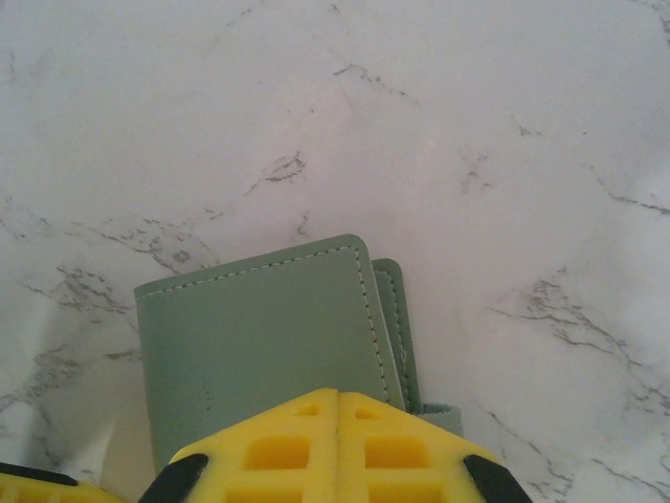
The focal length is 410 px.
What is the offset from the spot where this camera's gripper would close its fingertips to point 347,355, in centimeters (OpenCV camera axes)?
(0.2, -1.1, 0.9)

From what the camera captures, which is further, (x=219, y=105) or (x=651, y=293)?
(x=219, y=105)

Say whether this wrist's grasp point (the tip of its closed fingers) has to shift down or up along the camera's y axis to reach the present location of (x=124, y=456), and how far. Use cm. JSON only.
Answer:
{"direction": "down", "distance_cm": 2.8}

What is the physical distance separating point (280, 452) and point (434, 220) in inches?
3.05

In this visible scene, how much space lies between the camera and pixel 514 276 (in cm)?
11.6

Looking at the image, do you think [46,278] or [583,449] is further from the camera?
[46,278]

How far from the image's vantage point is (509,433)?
0.365 ft

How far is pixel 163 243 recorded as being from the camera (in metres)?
0.136

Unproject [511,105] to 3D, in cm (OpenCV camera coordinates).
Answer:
(5.2, -4.4, 12.2)

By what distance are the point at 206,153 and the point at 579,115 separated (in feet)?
0.379

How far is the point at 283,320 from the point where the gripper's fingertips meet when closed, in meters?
0.027

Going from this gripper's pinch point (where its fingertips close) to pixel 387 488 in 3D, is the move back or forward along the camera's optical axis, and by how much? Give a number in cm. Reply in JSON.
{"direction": "back", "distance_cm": 3.5}

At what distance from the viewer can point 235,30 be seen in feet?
0.464

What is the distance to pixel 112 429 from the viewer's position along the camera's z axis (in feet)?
0.432

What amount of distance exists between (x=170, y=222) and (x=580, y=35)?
0.139 metres

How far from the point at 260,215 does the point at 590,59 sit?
10.9 cm

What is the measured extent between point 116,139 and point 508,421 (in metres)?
0.155

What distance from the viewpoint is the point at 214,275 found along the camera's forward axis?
0.363 ft

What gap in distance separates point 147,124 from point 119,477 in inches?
4.61

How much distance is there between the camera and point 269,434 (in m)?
0.071

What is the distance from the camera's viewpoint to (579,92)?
0.389 feet

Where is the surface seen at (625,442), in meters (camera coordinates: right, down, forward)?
(0.076, 0.049, 0.106)

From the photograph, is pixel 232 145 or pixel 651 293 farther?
pixel 232 145

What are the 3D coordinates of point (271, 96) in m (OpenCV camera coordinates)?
(-0.021, -0.052, 0.136)

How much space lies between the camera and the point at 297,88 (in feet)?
0.442
